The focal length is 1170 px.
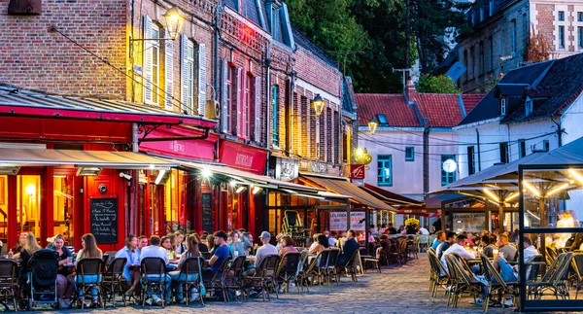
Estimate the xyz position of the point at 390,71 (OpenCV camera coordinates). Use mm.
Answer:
(5695, -4937, 67312)

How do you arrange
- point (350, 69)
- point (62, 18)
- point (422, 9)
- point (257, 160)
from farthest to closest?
point (422, 9) → point (350, 69) → point (257, 160) → point (62, 18)

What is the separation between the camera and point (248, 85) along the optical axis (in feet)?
104

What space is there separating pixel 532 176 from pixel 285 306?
14.4 ft

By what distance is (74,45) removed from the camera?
21.8 m

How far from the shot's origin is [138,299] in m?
18.8

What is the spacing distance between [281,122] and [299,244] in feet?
15.1

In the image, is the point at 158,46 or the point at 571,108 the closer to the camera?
the point at 158,46

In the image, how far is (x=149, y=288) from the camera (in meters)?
18.3

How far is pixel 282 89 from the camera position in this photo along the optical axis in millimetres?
35156

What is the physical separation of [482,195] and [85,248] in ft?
51.7

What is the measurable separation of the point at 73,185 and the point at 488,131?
40.5 m

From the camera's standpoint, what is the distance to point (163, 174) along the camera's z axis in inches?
926

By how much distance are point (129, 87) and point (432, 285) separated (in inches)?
267

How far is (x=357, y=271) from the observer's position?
3020cm

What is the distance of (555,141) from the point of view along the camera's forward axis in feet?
167

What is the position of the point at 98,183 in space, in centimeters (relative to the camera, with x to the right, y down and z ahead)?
(-359, 49, 2172)

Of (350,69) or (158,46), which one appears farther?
(350,69)

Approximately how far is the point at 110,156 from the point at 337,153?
2472cm

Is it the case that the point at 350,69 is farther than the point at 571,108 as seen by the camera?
Yes

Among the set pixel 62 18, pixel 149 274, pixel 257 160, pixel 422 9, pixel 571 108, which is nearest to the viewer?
pixel 149 274

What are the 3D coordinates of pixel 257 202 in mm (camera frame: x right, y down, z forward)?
(-951, 1295, 33062)

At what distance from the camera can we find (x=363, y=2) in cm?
6531
